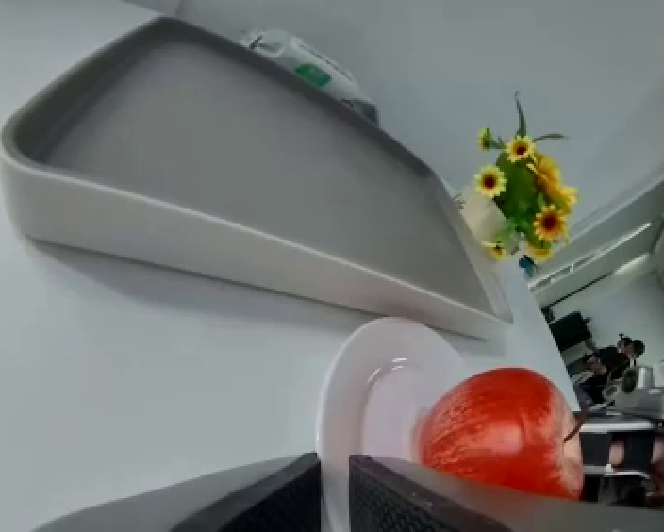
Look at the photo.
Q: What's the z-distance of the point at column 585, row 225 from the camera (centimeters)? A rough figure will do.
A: 136 cm.
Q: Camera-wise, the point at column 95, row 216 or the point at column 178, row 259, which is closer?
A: The point at column 95, row 216.
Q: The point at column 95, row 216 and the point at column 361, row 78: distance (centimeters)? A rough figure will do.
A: 61 cm.
